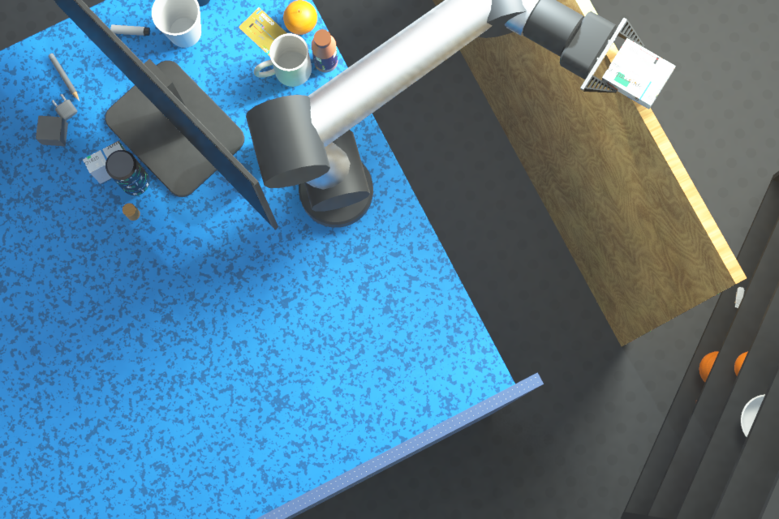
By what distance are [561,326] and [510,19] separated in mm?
1168

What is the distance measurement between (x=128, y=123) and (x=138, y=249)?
0.231 metres

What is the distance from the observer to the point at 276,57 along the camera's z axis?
2349mm

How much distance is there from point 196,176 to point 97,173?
0.175 meters

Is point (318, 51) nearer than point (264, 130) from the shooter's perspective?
No

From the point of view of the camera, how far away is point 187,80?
2.362m

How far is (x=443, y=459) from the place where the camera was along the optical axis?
302.7 cm

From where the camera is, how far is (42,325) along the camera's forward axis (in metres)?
2.298

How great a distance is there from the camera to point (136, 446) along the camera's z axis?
2.264 meters

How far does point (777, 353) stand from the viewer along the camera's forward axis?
250.9 centimetres

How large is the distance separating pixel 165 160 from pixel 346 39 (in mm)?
978

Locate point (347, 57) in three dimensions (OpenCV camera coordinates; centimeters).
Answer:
(-10.3, -49.8, 318.7)

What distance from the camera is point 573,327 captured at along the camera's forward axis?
3.078 meters

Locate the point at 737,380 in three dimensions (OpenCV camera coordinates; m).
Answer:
(0.671, 0.234, 2.501)

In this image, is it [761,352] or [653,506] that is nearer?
[761,352]

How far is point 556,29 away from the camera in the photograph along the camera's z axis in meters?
2.044

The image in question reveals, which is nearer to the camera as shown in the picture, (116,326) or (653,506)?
(116,326)
